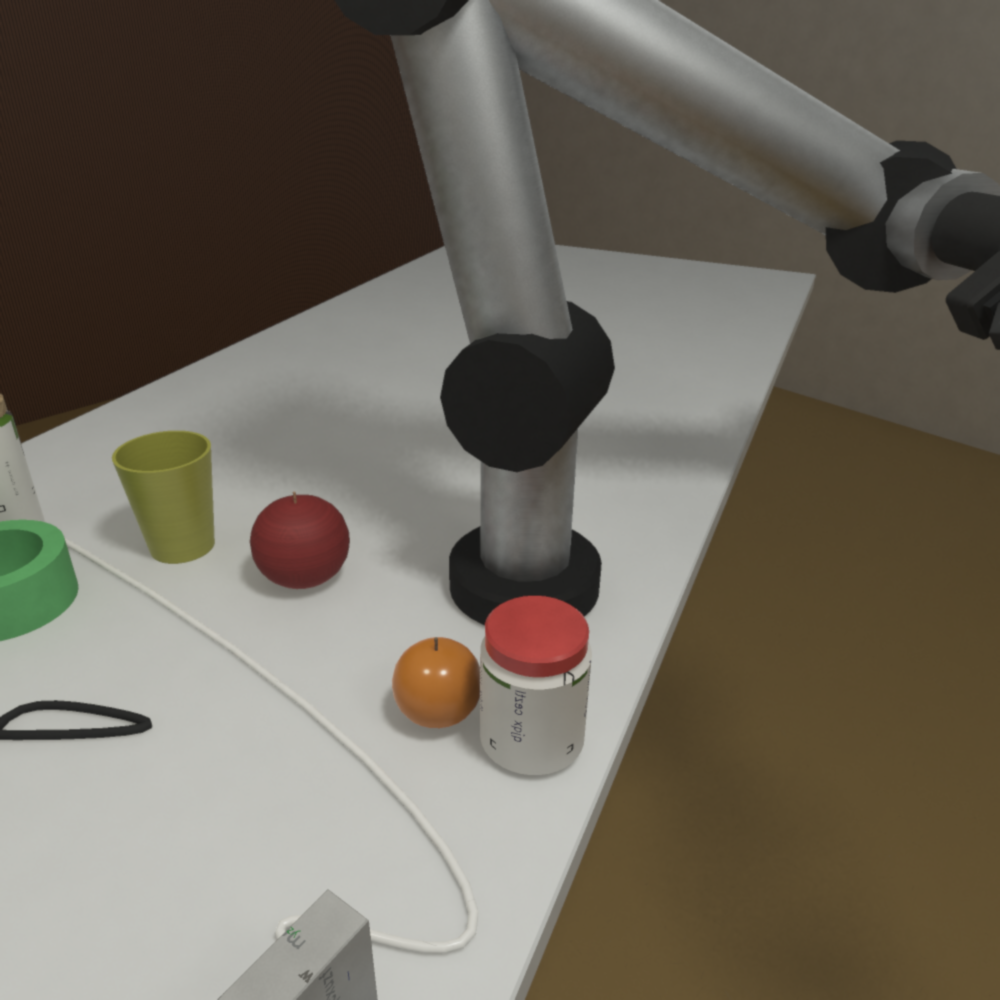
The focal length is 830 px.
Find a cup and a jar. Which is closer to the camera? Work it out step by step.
Cup: at (170, 493), depth ≈ 70.1 cm
Jar: at (534, 684), depth ≈ 49.8 cm
Compare the depths: 49.8 < 70.1
Closer: jar
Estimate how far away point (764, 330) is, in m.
1.328
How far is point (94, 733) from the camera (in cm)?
56.1
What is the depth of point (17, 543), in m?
0.709
